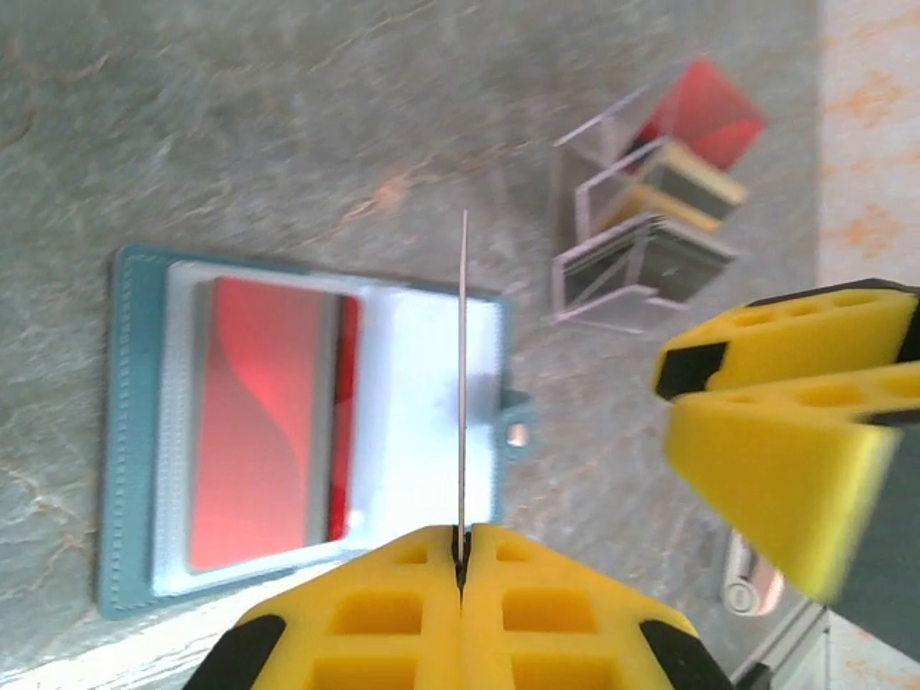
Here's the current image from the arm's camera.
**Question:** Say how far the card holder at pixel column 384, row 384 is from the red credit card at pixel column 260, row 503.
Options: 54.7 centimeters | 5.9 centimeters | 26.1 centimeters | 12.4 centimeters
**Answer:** 5.9 centimeters

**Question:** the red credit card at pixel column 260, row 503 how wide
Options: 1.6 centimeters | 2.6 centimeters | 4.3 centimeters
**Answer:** 4.3 centimeters

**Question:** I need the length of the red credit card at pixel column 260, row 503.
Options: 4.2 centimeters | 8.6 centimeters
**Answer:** 8.6 centimeters

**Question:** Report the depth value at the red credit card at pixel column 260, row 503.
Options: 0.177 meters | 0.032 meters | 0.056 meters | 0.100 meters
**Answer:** 0.177 meters

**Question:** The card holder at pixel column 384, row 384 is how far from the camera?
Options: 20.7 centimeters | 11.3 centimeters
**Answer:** 20.7 centimeters

